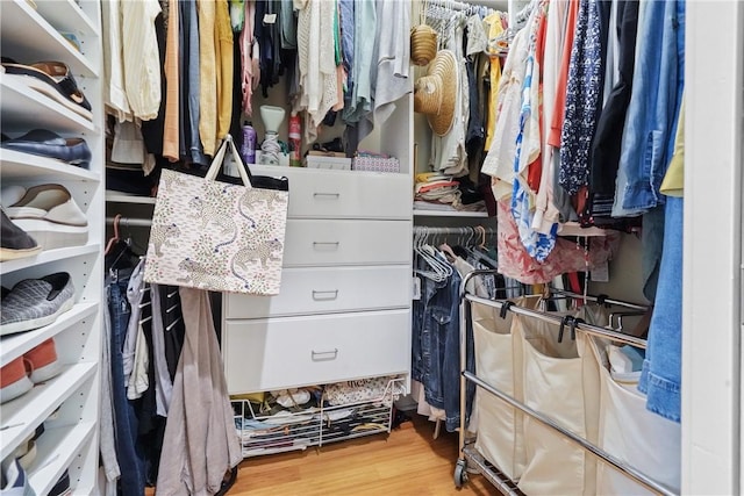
What's the overall length of the straw hat located at <438, 92>?
Answer:
Looks like 0.35 m.
Can you estimate how long the fabric storage bin located at <505, 380> is?
Answer:
Probably 0.55 m.
In the real world, how wide is the pink garment located at <556, 257>?
Answer:
Maybe 0.36 m.
How much length does the wire basket located at <313, 422> have?
Answer:
Looks like 0.61 m.
